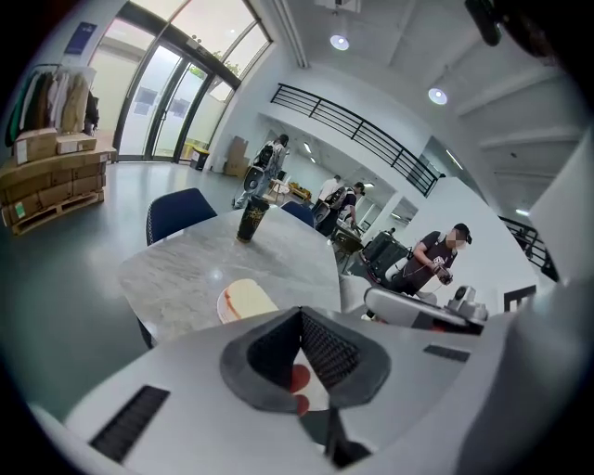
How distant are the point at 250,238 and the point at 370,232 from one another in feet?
14.480

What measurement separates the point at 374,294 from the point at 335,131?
452.4cm

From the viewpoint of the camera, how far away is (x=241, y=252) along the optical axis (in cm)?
49.3

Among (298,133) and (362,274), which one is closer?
(362,274)

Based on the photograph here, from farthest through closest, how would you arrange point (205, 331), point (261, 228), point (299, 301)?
point (261, 228), point (299, 301), point (205, 331)

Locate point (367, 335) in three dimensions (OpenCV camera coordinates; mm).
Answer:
(37, 52, 62)

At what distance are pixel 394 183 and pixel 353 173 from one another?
5.596ft

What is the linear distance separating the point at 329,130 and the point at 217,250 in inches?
172.76

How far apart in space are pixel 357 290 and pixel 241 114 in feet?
15.462

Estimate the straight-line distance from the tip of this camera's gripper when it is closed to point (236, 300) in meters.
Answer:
0.291

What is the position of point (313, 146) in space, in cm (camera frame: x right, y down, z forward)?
(54.9, -330.7, 450.5)

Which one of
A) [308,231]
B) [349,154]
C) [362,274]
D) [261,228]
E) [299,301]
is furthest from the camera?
[349,154]

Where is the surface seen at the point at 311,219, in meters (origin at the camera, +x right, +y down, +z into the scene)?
(0.126, -0.174, 1.303)

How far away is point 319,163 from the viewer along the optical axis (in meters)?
5.390

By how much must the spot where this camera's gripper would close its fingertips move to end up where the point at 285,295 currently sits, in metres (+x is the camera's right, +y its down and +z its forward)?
(-0.049, 0.135, 0.327)

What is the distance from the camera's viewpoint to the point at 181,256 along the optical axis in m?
0.334

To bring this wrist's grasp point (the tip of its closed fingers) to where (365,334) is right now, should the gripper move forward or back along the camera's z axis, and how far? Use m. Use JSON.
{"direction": "back", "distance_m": 0.047}

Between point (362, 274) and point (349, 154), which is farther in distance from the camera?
point (349, 154)

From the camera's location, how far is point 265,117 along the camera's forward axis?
374.4 cm

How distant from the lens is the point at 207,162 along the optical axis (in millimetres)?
3177

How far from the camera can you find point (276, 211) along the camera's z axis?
1047 mm

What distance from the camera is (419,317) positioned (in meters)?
0.091

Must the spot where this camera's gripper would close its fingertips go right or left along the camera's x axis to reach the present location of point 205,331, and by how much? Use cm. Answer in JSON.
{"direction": "left", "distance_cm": 6.1}

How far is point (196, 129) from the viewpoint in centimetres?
245.8

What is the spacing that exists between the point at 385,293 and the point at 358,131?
4627 mm

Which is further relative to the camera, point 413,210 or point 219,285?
point 413,210

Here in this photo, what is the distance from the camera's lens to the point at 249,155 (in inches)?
171.08
